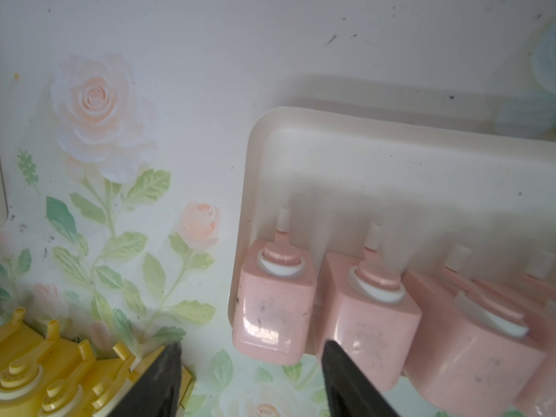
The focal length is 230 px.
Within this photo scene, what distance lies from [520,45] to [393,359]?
0.232 metres

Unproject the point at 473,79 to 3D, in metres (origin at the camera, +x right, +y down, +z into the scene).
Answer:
(0.149, -0.093, 0.204)

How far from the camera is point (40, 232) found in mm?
240

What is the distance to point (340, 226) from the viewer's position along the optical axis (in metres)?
0.223

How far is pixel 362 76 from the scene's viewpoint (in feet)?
0.673

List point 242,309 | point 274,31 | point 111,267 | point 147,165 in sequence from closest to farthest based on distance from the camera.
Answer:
point 242,309 → point 274,31 → point 147,165 → point 111,267

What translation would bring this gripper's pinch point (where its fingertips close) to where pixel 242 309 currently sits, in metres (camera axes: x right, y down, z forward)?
(-0.015, 0.011, 0.066)

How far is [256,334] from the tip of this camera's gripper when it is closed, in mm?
73

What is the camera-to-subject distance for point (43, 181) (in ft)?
0.751

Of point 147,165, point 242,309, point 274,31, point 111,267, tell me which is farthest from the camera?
point 111,267

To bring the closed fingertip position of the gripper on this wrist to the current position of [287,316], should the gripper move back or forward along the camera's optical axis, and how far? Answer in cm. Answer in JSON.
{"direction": "forward", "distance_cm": 6.4}

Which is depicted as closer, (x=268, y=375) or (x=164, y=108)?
(x=164, y=108)

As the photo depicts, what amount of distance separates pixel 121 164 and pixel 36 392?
229 millimetres

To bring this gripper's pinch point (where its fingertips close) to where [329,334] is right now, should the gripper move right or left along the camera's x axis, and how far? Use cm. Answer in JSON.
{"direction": "right", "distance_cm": 4.5}

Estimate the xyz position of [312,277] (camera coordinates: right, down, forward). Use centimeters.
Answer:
(2.3, 4.6, 16.8)

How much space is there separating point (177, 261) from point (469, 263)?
27.7 centimetres

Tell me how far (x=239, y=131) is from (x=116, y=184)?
0.459 ft

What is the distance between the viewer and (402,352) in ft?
0.521

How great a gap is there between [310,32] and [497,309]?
226mm

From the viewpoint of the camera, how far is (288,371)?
258 mm

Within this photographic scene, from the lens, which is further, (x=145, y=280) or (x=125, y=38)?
(x=145, y=280)

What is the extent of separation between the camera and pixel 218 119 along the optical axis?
8.40 inches

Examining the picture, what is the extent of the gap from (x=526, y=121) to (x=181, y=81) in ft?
0.931

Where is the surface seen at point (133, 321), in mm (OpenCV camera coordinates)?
(-172, 125, 255)

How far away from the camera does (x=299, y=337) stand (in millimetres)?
160

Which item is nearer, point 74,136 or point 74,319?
point 74,136

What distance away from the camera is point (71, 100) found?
0.702 feet
